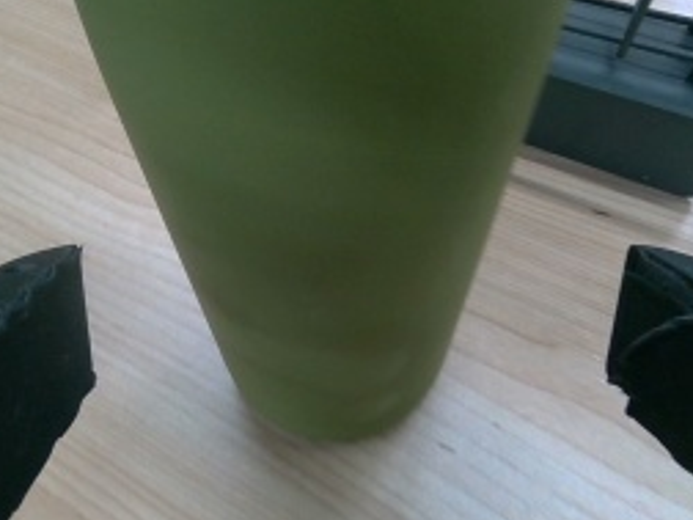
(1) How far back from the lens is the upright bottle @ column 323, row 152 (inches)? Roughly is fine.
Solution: Around 3 inches
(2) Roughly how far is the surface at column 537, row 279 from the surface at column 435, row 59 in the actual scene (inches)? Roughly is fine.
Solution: Around 6 inches
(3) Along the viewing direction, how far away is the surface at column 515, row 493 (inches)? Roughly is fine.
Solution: Around 7 inches
